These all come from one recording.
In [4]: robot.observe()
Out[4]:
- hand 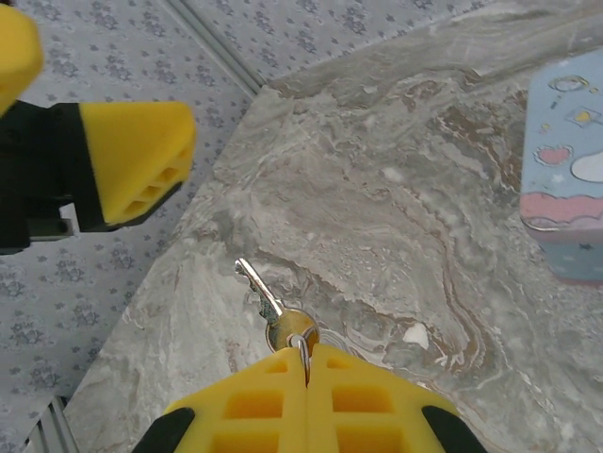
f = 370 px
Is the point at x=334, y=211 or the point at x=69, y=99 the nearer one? the point at x=334, y=211
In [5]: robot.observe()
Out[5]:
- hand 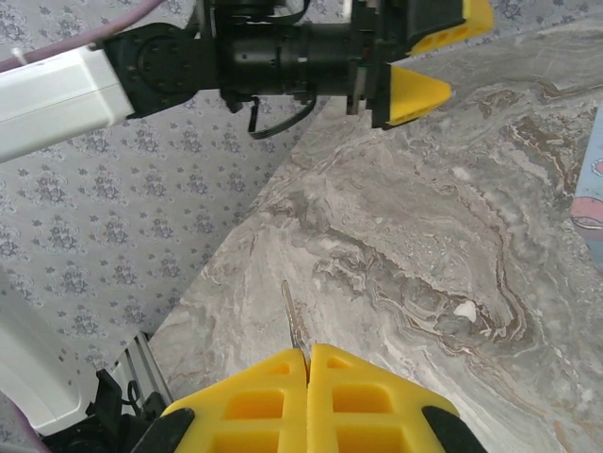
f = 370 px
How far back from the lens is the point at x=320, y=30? roughly 25.2 cm
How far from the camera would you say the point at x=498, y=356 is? roughly 29.3 cm
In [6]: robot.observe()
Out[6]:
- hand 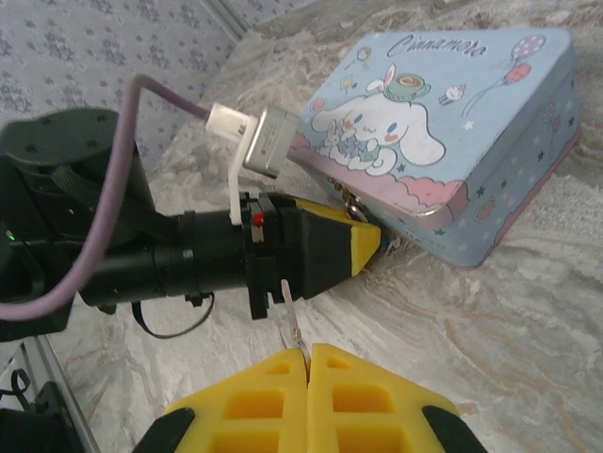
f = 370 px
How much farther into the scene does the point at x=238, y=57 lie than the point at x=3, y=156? roughly 57.4 cm
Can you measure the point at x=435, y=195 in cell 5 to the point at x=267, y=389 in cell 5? roughly 41.2 cm
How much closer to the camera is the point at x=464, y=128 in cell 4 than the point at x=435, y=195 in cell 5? 7.9 cm
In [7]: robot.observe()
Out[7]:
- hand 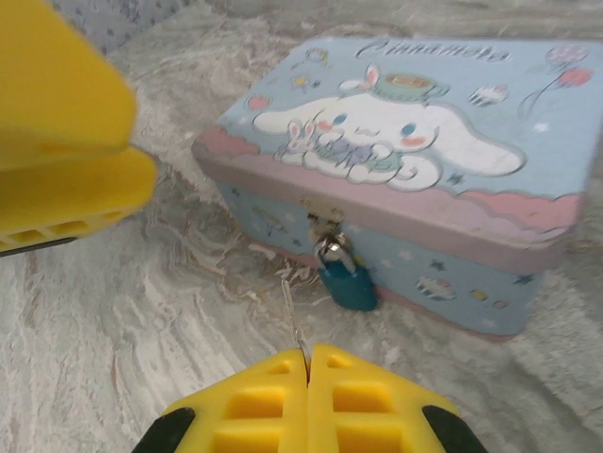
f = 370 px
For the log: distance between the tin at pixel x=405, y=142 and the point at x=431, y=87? roughly 4.2 cm
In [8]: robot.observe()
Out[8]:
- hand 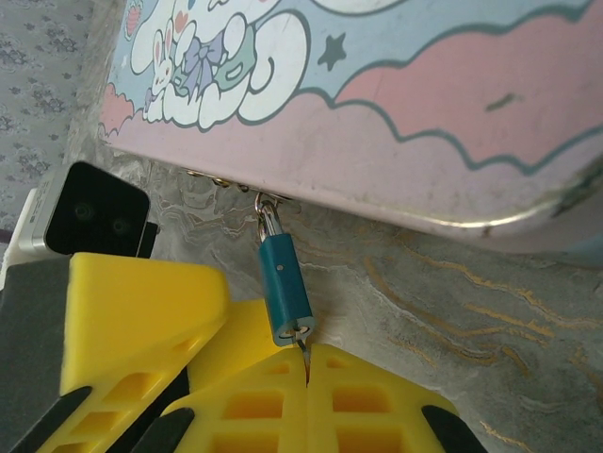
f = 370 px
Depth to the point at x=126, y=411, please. roughly 8.6 cm
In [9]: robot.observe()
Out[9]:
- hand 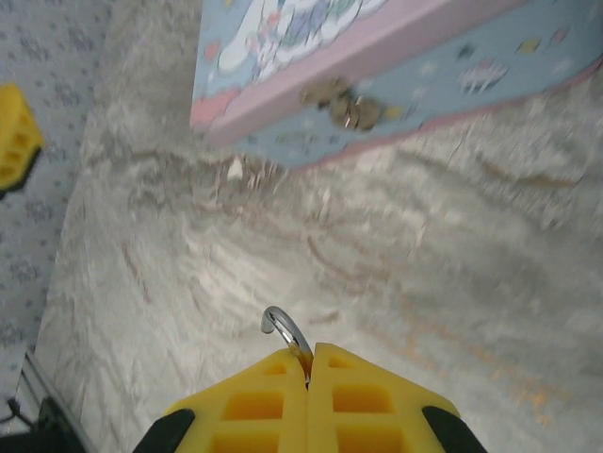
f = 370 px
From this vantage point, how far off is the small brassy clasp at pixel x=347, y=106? roughly 15.6 cm
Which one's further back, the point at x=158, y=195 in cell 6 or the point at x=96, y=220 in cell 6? the point at x=158, y=195 in cell 6
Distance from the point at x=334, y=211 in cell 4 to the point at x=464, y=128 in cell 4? roughly 16.0 cm
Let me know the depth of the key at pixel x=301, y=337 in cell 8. roughly 9.5 cm
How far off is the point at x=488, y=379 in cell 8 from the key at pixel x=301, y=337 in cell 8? roughly 5.3 cm
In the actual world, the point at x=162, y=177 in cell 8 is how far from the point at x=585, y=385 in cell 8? roughly 27.8 cm
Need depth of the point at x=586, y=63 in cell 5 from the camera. roughly 41.1 cm
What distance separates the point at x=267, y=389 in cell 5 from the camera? roughly 7.1 cm
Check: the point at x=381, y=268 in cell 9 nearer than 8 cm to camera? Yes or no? no
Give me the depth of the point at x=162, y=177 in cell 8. roughly 28.7 cm
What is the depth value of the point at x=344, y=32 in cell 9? roughly 12.9 cm
